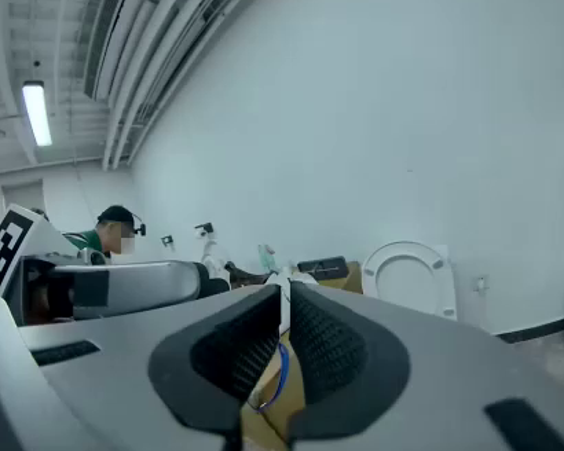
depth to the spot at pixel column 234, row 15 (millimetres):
1069
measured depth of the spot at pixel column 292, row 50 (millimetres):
945
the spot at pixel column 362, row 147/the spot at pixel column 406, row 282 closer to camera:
spot at pixel column 406, row 282
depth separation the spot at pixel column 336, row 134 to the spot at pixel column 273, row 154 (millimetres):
290
